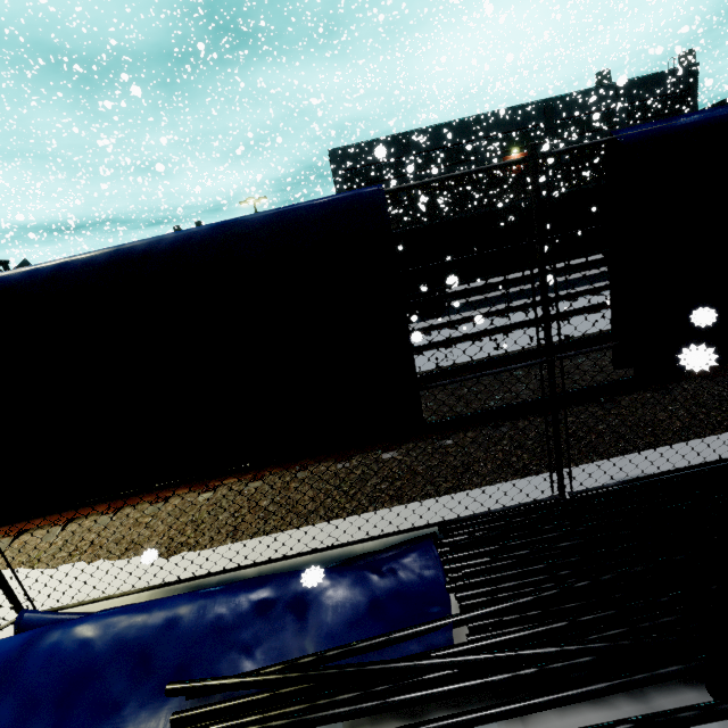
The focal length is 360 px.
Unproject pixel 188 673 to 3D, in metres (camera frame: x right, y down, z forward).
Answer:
(-1.28, 2.25, 2.64)

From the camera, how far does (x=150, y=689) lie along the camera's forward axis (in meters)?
2.59

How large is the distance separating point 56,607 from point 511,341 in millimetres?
8827

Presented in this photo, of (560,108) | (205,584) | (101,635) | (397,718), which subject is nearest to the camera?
(397,718)

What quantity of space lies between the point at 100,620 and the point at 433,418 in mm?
4405

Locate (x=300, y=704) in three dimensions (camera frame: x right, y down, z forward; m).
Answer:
(-0.39, 2.11, 2.25)

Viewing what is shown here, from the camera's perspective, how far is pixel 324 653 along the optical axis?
2.56 meters

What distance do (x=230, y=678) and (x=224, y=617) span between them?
532 millimetres

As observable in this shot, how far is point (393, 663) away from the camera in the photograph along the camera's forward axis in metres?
2.26

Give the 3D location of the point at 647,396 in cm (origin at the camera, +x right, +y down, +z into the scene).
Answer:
(379, 43, 487)

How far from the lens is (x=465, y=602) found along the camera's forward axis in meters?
2.68

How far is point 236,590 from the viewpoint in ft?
9.93

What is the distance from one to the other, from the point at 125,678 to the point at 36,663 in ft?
2.38

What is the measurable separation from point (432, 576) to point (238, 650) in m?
1.59

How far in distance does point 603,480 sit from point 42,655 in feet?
16.8

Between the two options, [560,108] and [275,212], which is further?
[560,108]

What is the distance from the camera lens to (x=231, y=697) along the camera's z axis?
2521 millimetres

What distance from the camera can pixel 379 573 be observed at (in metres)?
3.07

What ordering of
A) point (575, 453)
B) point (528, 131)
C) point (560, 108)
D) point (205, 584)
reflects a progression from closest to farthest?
point (205, 584) → point (575, 453) → point (560, 108) → point (528, 131)

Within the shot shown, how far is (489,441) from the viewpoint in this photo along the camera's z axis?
4707 mm

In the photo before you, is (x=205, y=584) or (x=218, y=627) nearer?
(x=218, y=627)

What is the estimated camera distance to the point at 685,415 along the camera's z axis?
14.4 feet

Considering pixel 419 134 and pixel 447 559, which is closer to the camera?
pixel 447 559
